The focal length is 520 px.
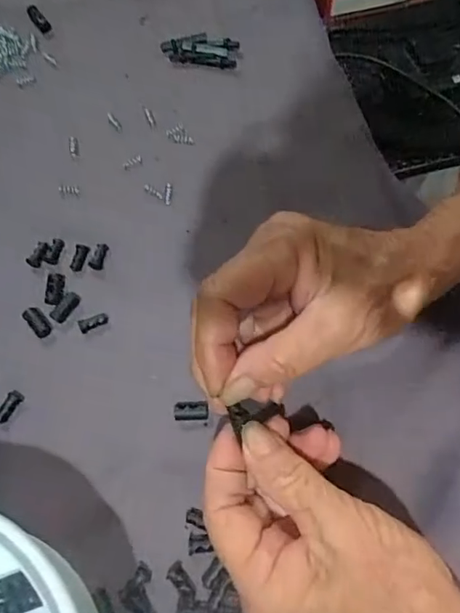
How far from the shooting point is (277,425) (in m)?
0.244

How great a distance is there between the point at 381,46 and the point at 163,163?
35.4cm

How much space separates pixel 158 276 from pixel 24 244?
8.8cm

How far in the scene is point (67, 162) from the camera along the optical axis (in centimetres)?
36.1

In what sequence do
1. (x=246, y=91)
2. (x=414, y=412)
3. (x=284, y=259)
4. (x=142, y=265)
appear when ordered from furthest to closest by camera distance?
(x=246, y=91)
(x=142, y=265)
(x=414, y=412)
(x=284, y=259)

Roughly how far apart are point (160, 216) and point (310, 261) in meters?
0.157

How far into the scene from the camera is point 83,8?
0.404 metres

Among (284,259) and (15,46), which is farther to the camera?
(15,46)

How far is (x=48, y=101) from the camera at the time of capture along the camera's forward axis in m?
0.381

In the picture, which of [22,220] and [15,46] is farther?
[15,46]

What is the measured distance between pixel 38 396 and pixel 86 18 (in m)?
0.289

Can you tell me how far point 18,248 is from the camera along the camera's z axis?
1.099ft

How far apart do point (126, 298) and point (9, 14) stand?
0.857ft

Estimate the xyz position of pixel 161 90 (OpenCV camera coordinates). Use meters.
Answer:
(-0.049, -0.156, 0.378)

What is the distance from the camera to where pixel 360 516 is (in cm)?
20.6

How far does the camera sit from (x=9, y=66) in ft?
1.287

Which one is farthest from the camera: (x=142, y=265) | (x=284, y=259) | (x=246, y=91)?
(x=246, y=91)

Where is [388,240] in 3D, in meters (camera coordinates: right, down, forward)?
(0.071, -0.030, 0.234)

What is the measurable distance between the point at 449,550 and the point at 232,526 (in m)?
0.112

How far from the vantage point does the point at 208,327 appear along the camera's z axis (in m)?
0.218

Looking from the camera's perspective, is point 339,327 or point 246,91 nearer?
point 339,327

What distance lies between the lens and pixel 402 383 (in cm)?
29.4

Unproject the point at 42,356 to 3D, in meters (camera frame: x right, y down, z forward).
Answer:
(-0.110, 0.029, 0.311)
